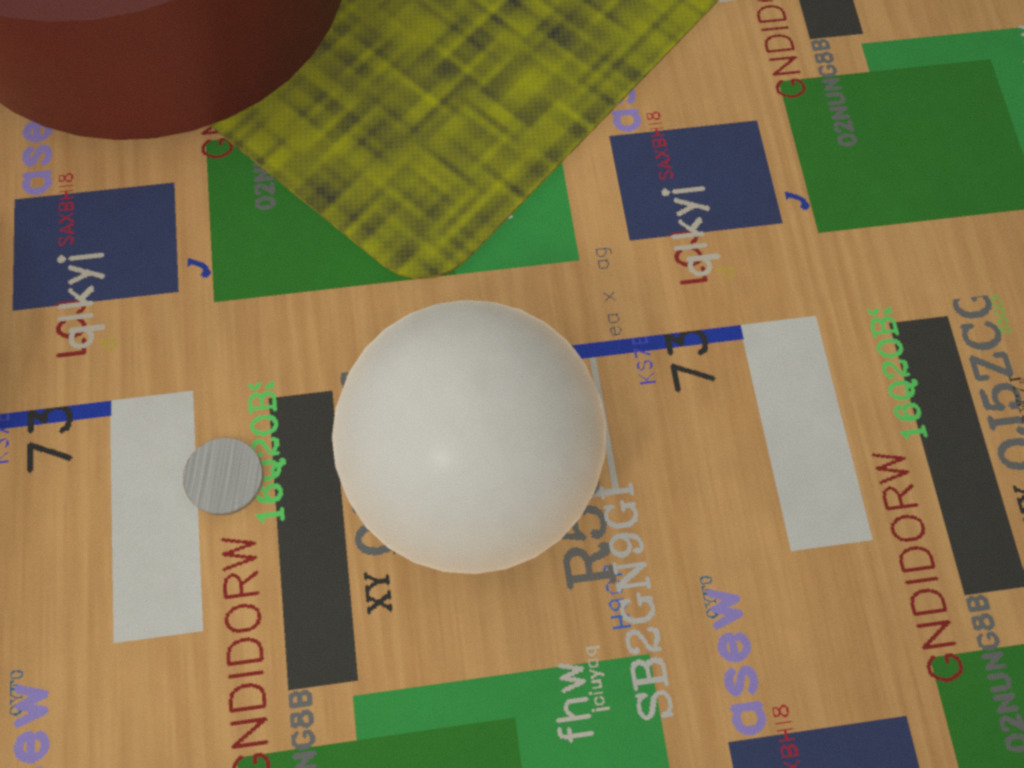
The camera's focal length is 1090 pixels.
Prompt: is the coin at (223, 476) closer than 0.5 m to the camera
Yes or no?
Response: Yes

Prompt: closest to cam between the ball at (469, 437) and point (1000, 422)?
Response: ball at (469, 437)

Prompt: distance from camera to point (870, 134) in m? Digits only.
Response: 0.296

